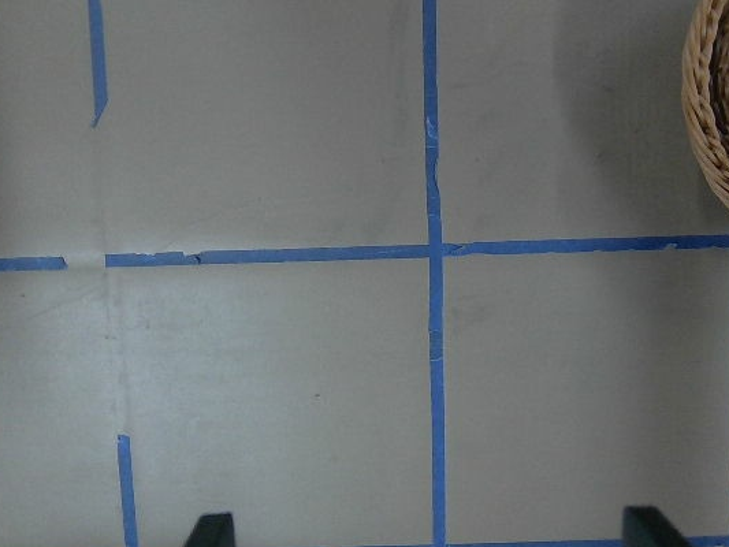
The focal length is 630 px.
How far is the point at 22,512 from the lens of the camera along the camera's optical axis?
50.2 centimetres

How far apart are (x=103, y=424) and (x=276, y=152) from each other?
250 millimetres

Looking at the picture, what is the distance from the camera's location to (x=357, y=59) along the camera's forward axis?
46.4cm

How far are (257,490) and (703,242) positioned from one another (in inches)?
15.43

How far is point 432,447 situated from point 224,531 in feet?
1.220

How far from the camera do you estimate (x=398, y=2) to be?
46.0 centimetres

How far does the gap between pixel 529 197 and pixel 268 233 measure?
197 mm

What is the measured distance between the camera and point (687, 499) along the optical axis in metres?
0.488

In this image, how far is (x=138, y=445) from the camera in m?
0.495

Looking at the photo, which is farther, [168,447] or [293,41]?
[168,447]

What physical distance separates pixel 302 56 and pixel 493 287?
0.724 feet

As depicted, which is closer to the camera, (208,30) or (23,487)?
(208,30)

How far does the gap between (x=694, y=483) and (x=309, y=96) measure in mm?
422

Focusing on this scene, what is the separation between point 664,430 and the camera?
0.483 m

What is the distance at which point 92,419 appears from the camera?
0.494 meters

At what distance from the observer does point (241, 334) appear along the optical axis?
486 millimetres

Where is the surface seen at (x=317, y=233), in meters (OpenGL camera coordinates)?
(-0.035, 0.030, -0.477)

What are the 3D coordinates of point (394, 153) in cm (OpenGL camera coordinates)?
(2.2, 8.8, -47.0)

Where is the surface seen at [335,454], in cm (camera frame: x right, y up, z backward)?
(-2.2, -14.2, -49.2)

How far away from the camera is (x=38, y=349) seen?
490mm
